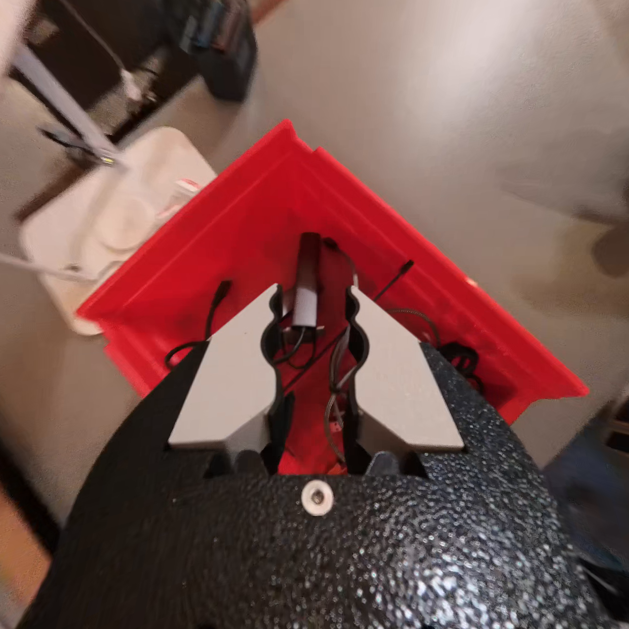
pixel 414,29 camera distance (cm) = 31.8
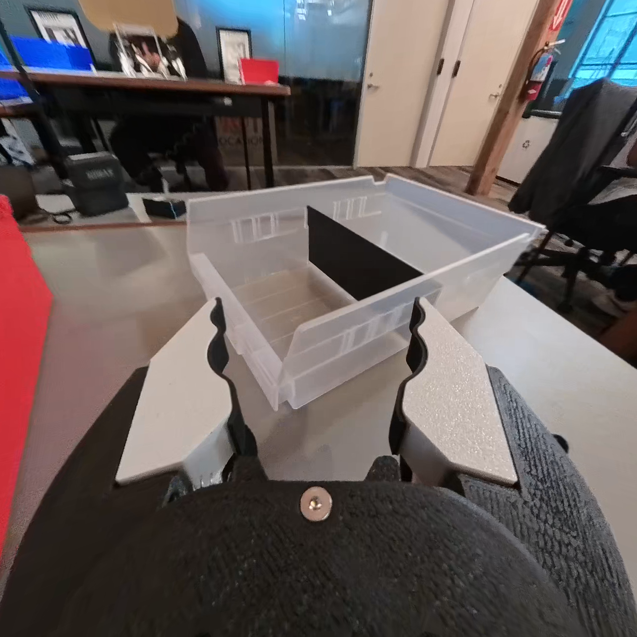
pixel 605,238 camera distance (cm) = 135.2
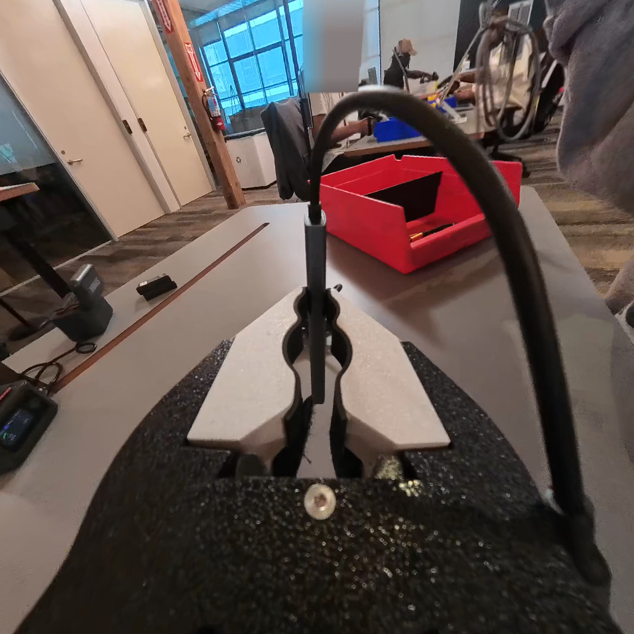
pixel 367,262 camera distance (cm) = 44.5
